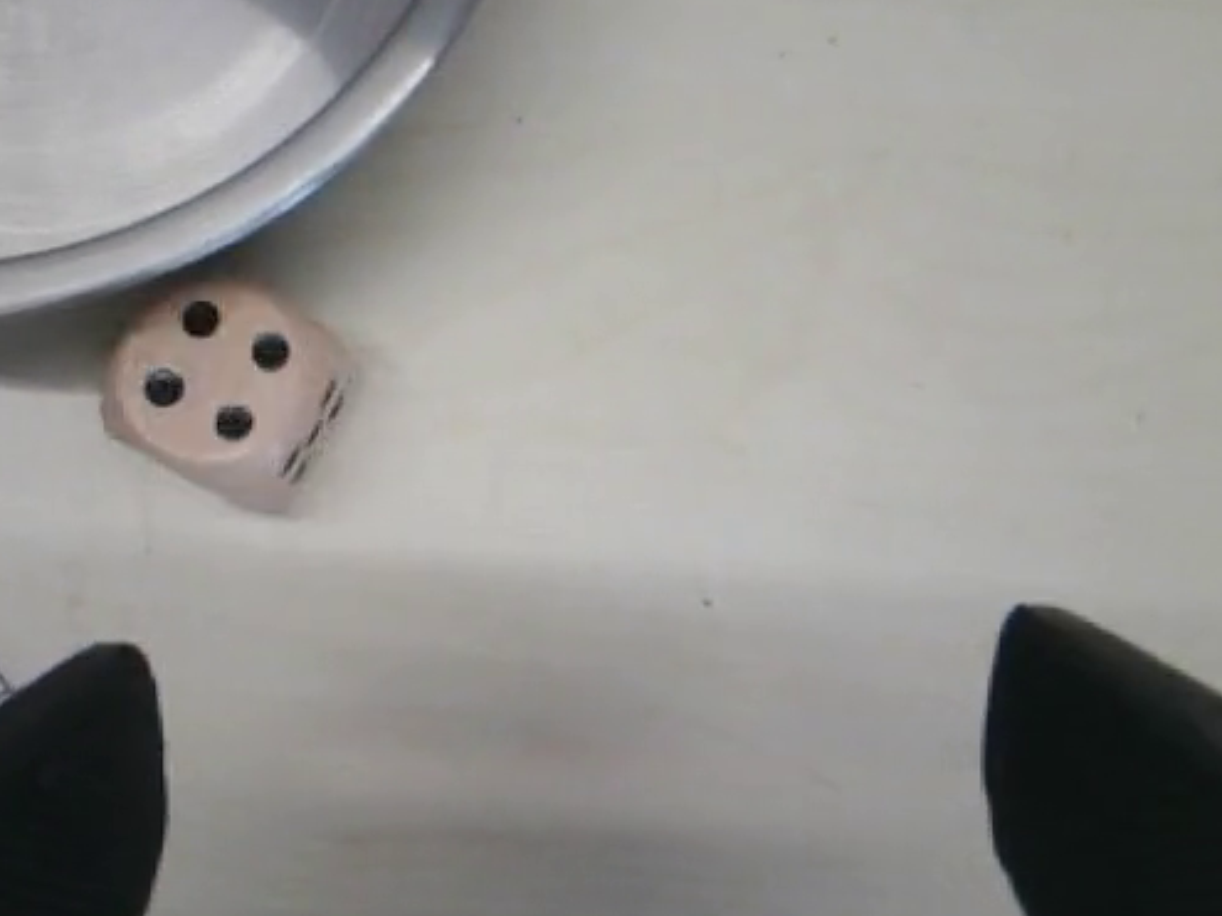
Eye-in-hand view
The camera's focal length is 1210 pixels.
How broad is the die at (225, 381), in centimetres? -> 3.4 cm
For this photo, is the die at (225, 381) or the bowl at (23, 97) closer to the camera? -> the die
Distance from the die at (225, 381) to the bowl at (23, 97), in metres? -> 0.071 m
